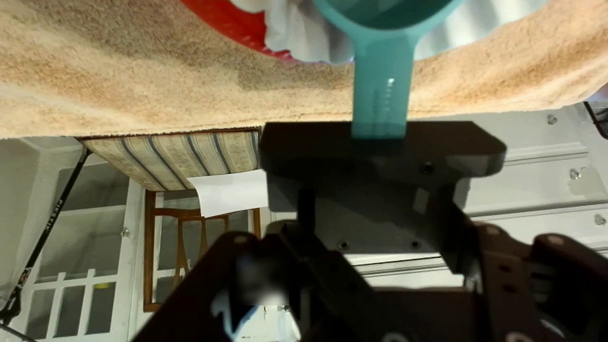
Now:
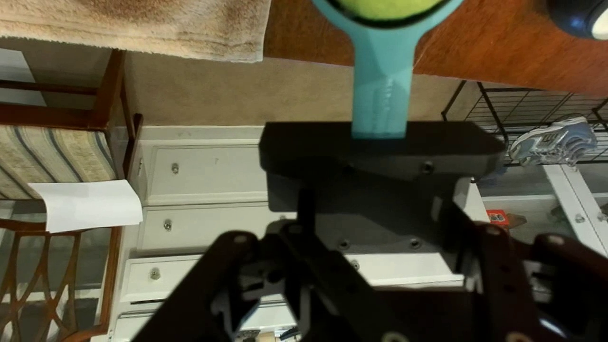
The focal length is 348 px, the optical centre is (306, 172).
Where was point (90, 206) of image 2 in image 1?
[235, 193]
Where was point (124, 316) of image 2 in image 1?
hidden
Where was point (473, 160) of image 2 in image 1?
moved
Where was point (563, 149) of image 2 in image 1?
out of view
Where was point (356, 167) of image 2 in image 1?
moved
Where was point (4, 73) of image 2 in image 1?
hidden
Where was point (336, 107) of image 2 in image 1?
hidden
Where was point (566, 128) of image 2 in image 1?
out of view
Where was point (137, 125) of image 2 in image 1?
hidden
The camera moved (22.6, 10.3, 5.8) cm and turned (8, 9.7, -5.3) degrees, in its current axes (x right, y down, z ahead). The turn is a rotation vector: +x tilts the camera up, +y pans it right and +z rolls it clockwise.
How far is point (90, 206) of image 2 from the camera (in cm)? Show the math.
In image 1: (235, 193)
Lens distortion: small
Corrected for the turn = (235, 193) rotated by (-8, -9.7, 5.3) degrees = (165, 235)
Shift in x = 165 - 90 = 75 px
Pixels from centre = 165 - 306 = -141 px
Depth = (focal length * move right - pixels from centre * move ahead) / shift = (348 * 22.6 - (-141) * 5.8) / 75 = (7864.8 - (-817.8)) / 75 = 8682.6 / 75 = 115.8 cm
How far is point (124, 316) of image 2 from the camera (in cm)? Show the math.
In image 1: hidden, so can't triangulate
Depth ~ 112.8 cm
